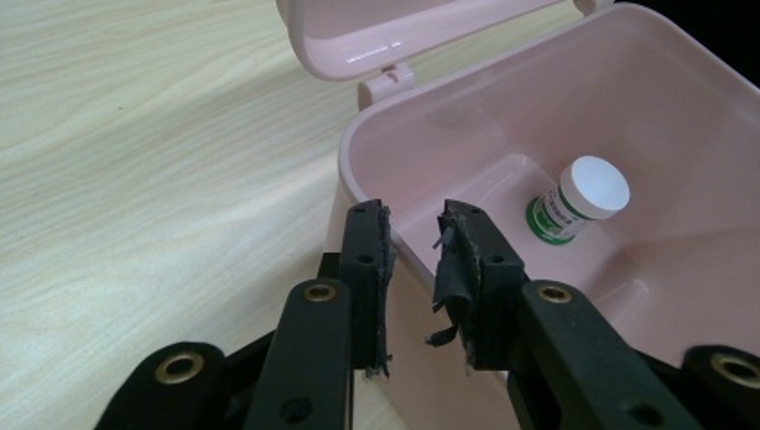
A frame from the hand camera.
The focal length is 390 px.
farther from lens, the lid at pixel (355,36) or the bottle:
the bottle
